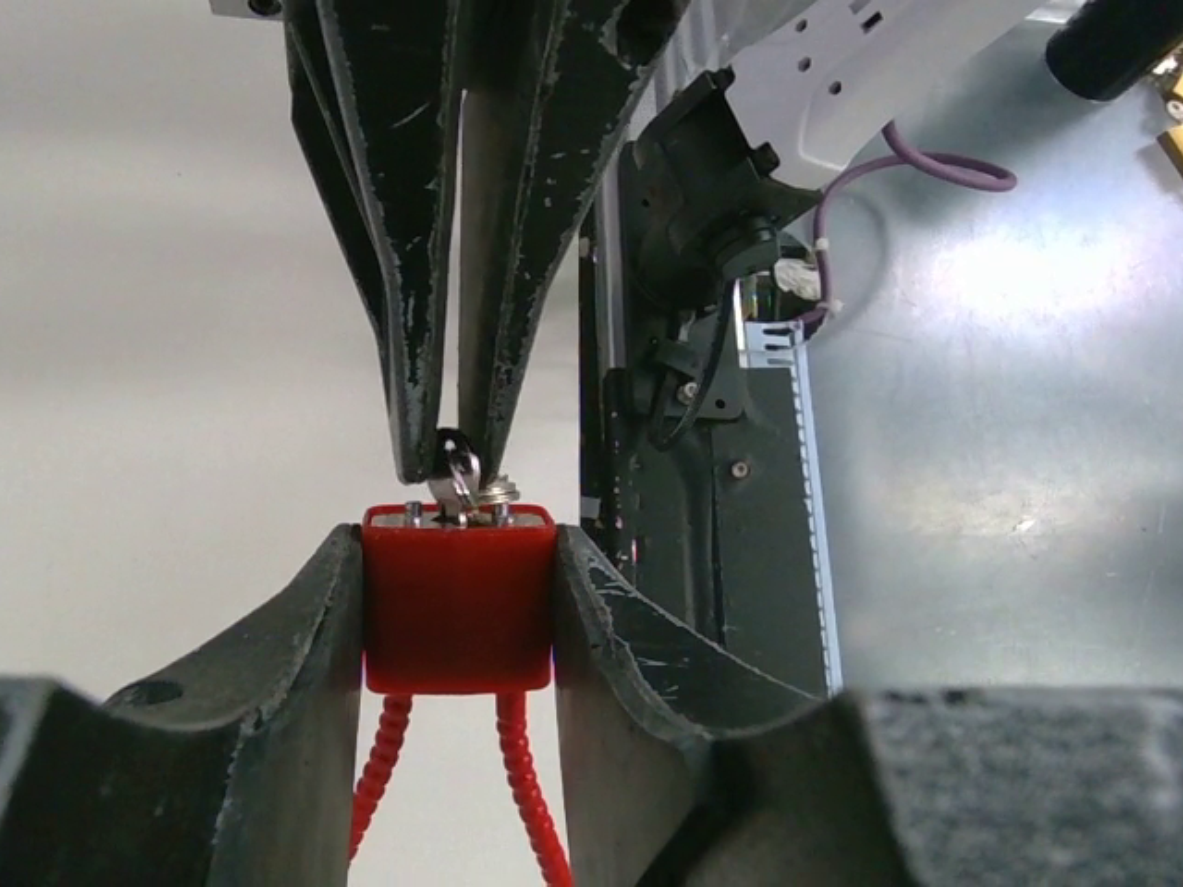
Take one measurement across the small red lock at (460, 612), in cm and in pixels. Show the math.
Real size ≈ 2.9 cm
Opposite edges: (460, 527), (460, 693)
Apparent size = 693 − 527 = 166 px
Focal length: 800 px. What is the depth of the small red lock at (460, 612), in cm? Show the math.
Depth = focal length × real size ÷ apparent size = 800 × 2.9 ÷ 166 = 14.0 cm
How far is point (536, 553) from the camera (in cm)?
13.4
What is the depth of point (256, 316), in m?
0.489
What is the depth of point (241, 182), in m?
0.517
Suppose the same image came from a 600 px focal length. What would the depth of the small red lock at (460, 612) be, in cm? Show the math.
Depth = focal length × real size ÷ apparent size = 600 × 2.9 ÷ 166 = 10.5 cm
